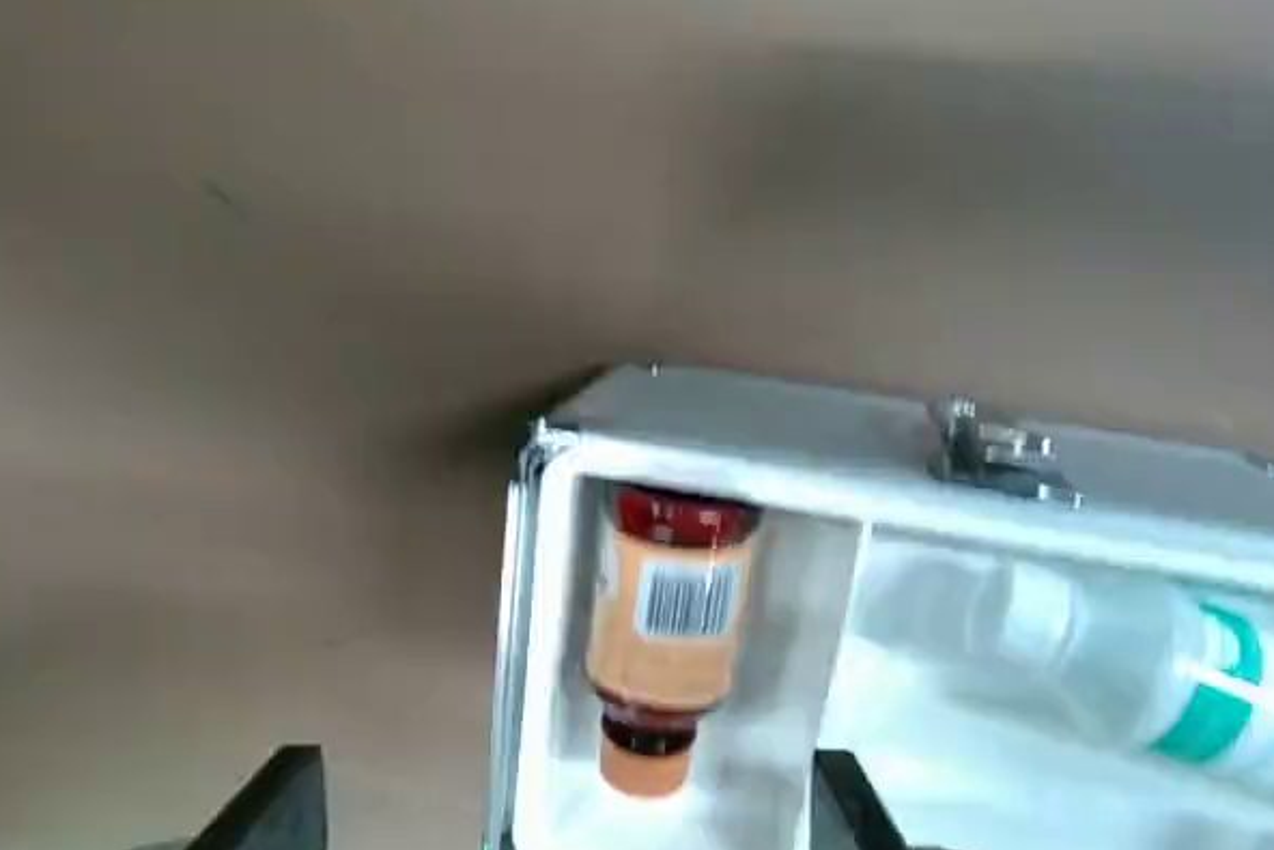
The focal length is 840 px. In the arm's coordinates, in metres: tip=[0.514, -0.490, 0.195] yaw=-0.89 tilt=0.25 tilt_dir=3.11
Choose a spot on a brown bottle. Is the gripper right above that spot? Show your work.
Brown bottle: pixel (657, 670)
Spot straight below the gripper: (636, 593)
Offset right in the picture ≈ 0.006 m
Offset up in the picture ≈ -0.023 m
Picture right, in the arm's axes = (cos(yaw), sin(yaw)) = (cos(-0.89), sin(-0.89)) = (0.629, -0.777)
Picture up, in the arm's axes = (-sin(yaw), cos(yaw)) = (0.777, 0.629)
Move = offset right · picture right + offset up · picture up = 0.006 · (0.629, -0.777) + (-0.023) · (0.777, 0.629) = (-0.014, -0.019) m
Target = tip + move = (0.514, -0.490) + (-0.014, -0.019) = (0.500, -0.509) m
Distance to move = √((-0.014)² + (-0.019)²) = 0.024 m
Lined up (within 0.02 m)? 0.024 ≥ 0.02, so no
